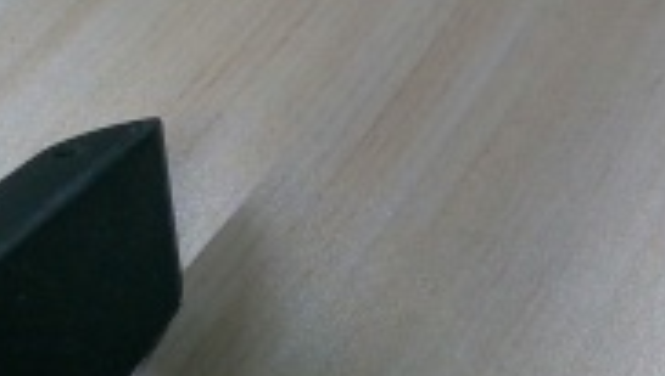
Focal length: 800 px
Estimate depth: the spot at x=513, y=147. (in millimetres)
about 103 mm
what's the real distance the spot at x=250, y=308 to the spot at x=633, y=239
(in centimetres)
about 4.8 cm
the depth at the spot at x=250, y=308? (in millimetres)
about 102 mm
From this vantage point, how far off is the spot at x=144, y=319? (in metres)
about 0.087 m
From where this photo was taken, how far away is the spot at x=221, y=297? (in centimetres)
about 10.3 cm
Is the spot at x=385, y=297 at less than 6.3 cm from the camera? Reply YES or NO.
NO
